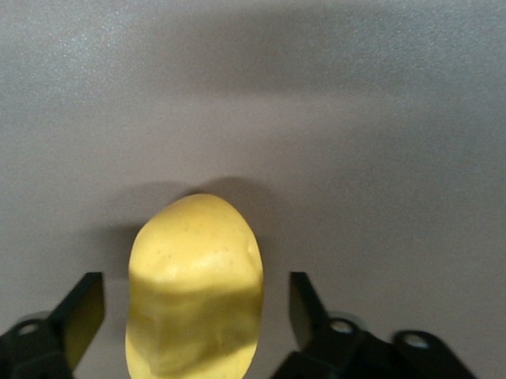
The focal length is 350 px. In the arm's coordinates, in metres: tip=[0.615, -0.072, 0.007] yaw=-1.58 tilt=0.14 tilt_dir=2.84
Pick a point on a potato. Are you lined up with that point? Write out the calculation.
Potato: at (195, 293)
Where the gripper would land: (197, 298)
Gap right in the picture ≈ 0.004 m
Gap up in the picture ≈ 0.025 m
Picture right, in the arm's axes = (cos(yaw), sin(yaw)) = (cos(-1.58), sin(-1.58)) = (-0.009, -1.000)
Picture up, in the arm's axes = (-sin(yaw), cos(yaw)) = (1.000, -0.009)
Move = gap right × picture right + gap up × picture up = 0.004 × (-0.009, -1.000) + 0.025 × (1.000, -0.009) = (0.025, -0.004) m
New position = tip + move = (0.615, -0.072) + (0.025, -0.004) = (0.640, -0.076) m
Length of the move = √(0.025² + (-0.004)²) = 0.025 m
Lined up (within 0.02 m)? 0.025 ≥ 0.02, so no
